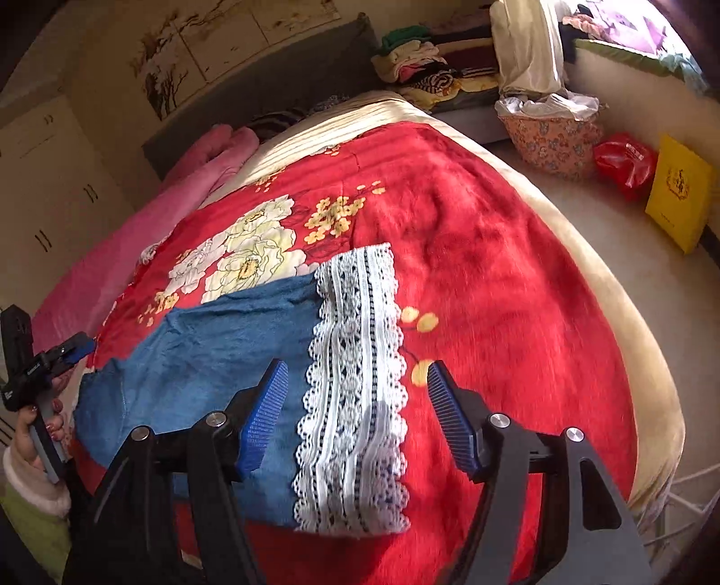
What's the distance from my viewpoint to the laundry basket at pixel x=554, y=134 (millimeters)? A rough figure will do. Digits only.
816

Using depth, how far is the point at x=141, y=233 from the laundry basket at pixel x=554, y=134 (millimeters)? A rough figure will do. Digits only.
1654

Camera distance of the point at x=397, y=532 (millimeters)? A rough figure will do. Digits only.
106

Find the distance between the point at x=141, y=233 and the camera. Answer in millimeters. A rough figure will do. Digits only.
689

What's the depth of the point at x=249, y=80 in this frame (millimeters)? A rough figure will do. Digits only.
1477

